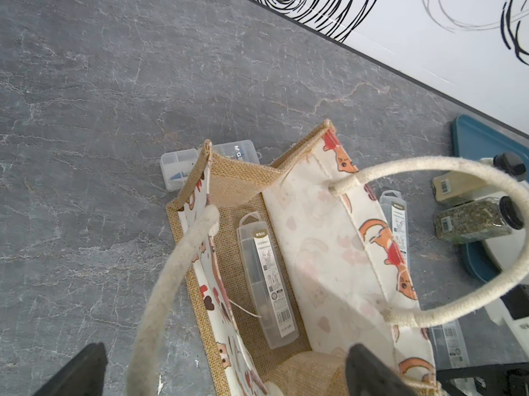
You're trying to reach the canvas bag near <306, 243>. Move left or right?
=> right
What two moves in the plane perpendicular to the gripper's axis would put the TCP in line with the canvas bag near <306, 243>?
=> 3.6 inches right, 4.2 inches down
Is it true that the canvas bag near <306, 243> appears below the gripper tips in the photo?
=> no
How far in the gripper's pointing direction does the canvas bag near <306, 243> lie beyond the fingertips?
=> around 7.9 inches
